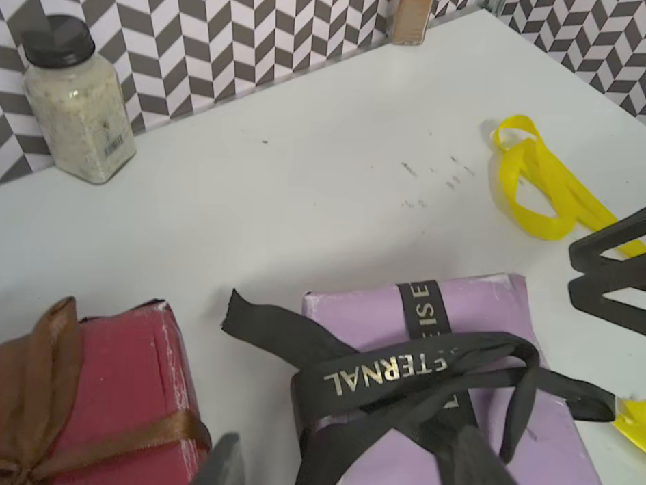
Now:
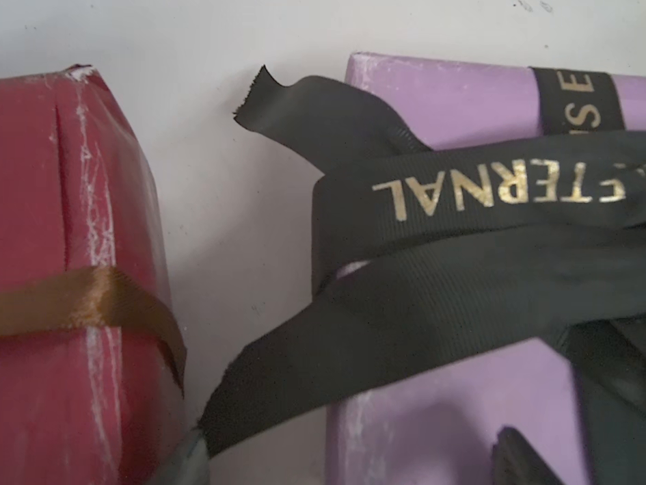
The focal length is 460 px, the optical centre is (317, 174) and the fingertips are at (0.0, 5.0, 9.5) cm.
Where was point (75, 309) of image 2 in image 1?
[174, 432]
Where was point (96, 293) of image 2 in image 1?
[182, 423]
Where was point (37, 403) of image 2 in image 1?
[162, 480]
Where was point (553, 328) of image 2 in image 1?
[412, 428]
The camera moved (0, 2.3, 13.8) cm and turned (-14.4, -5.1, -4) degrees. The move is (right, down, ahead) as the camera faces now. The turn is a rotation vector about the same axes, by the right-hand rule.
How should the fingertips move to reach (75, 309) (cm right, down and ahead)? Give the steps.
Match in image 1: (174, 432)
Lens distortion: small
Corrected for the turn = (174, 432) rotated by (14.4, 5.1, 4) degrees = (217, 285)
Disparity in x = 217 − 75 = 142 px
Pixels from centre = 217 − 317 = -100 px
Depth = (focal length × move right − pixels from centre × move ahead) / disparity = (460 × 0 − (-100) × 13.8) / 142 = (0 − (-1380)) / 142 = 1380 / 142 = 9.7 cm
Right of the camera ≈ -5.2 cm
Down from the camera ≈ 2.7 cm
Offset = (right, down, depth) − fingertips = (-5.2, 2.7, 9.7) − (0.0, 5.0, 9.5) = (-5.2, -2.3, 0.2) cm
Between the fingers? no
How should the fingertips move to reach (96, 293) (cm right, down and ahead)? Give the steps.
Match in image 1: (182, 423)
Lens distortion: small
Corrected for the turn = (182, 423) rotated by (14.4, 5.1, 4) degrees = (224, 278)
Disparity in x = 224 − 96 = 128 px
Pixels from centre = 224 − 317 = -93 px
Depth = (focal length × move right − pixels from centre × move ahead) / disparity = (460 × 0 − (-93) × 13.8) / 128 = (0 − (-1283.4)) / 128 = 1283.4 / 128 = 10.0 cm
Right of the camera ≈ -4.8 cm
Down from the camera ≈ 2.4 cm
Offset = (right, down, depth) − fingertips = (-4.8, 2.4, 10.0) − (0.0, 5.0, 9.5) = (-4.8, -2.6, 0.5) cm
Between the fingers? no
